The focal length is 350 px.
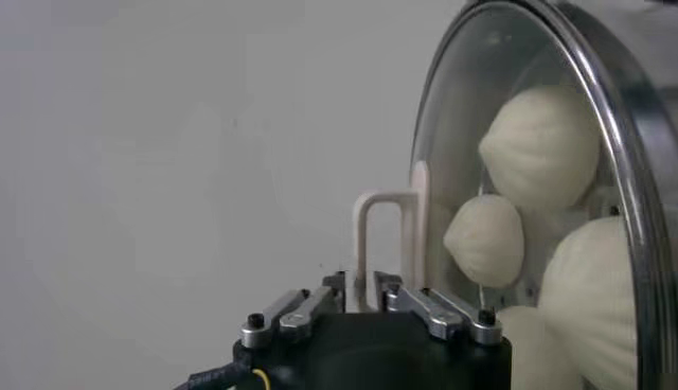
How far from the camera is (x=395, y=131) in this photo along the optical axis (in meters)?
0.55

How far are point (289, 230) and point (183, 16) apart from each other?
0.38 meters

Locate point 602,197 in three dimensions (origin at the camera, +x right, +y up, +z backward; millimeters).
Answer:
(145, 0, -192)

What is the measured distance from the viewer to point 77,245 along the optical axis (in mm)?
564

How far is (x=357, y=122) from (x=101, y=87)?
0.41 meters

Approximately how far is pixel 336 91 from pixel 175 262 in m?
0.38

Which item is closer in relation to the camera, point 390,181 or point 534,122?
point 534,122

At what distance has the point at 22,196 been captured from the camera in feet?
1.84

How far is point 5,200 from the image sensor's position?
56.1 cm

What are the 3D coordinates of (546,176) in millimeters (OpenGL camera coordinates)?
(116, 12, -197)

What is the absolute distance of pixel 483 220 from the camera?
0.904 ft

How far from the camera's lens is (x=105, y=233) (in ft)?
1.84

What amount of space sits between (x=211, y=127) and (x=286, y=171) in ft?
0.45

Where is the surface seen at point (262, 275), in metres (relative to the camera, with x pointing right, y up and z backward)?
(-0.130, -0.124, -0.563)

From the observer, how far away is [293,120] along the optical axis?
0.55m

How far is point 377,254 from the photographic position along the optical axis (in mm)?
563

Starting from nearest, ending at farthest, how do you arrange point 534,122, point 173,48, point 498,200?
1. point 534,122
2. point 498,200
3. point 173,48

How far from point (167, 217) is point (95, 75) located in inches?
9.94

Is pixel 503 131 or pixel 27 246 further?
pixel 27 246

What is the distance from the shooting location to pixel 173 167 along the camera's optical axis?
554mm

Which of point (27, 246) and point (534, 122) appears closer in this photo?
point (534, 122)

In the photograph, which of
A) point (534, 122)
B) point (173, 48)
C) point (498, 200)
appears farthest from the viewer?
point (173, 48)

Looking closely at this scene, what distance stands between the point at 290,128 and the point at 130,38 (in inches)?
11.42
